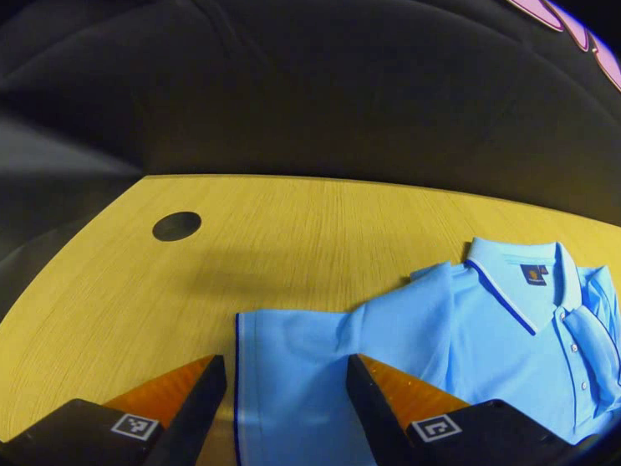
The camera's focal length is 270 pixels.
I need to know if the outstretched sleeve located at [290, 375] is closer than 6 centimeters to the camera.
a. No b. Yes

a

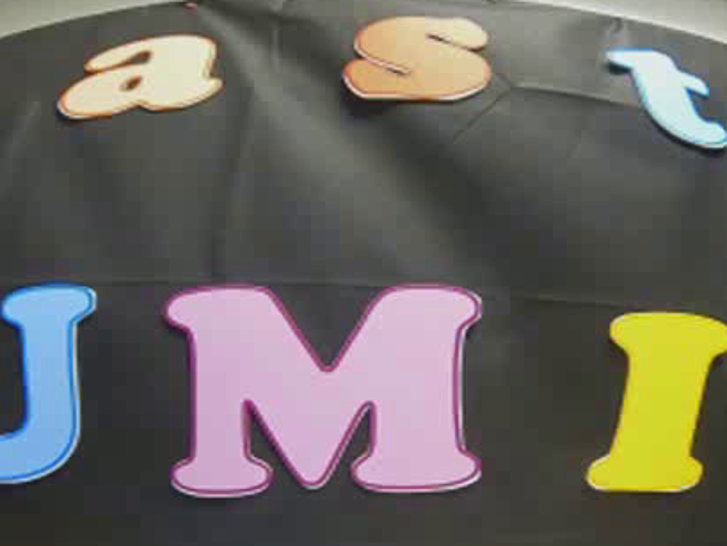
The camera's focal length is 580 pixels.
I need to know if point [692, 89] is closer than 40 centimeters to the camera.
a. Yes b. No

b

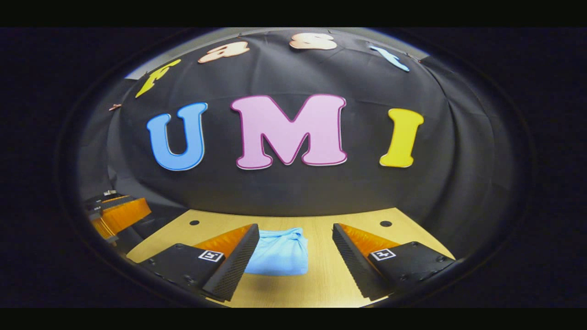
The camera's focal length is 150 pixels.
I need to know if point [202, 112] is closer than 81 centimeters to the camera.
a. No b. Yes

b

